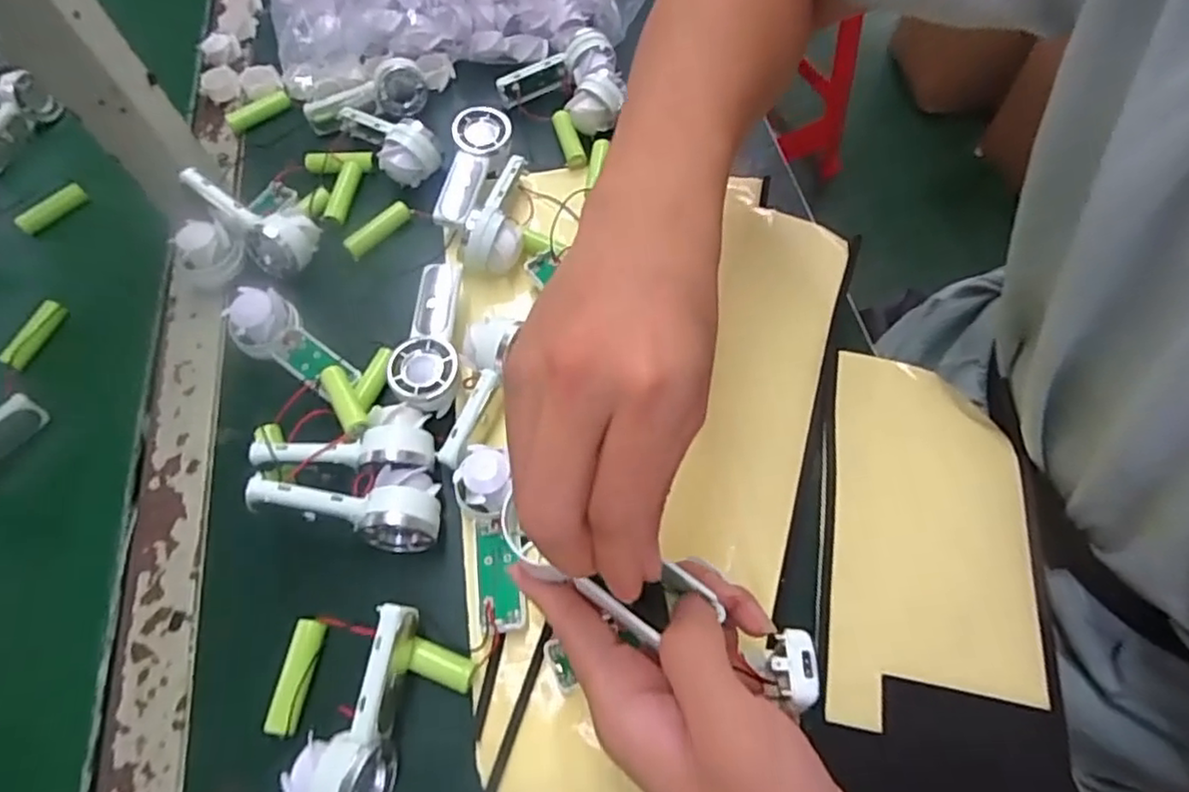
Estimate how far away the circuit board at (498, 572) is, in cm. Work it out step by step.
Endpoints: (496, 526), (503, 633)
Real span ~ 5.5 cm
Span in the image = sqrt((503 - 496)**2 + (633 - 526)**2) = 107 px
Focal length ~ 660 px
Distance from the camera = focal length * real span / span in the image = 660 * 5.5 / 107 = 33.9 cm
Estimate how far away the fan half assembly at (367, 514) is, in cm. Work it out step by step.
Endpoints: (246, 505), (441, 508)
Real span ~ 10.0 cm
Span in the image = sqrt((441 - 246)**2 + (508 - 505)**2) = 195 px
Distance from the camera = focal length * real span / span in the image = 660 * 10.0 / 195 = 33.8 cm
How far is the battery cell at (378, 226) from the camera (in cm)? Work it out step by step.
Endpoints: (347, 253), (409, 207)
Real span ~ 5.4 cm
Span in the image = sqrt((409 - 347)**2 + (253 - 207)**2) = 77 px
Distance from the camera = focal length * real span / span in the image = 660 * 5.4 / 77 = 46.3 cm
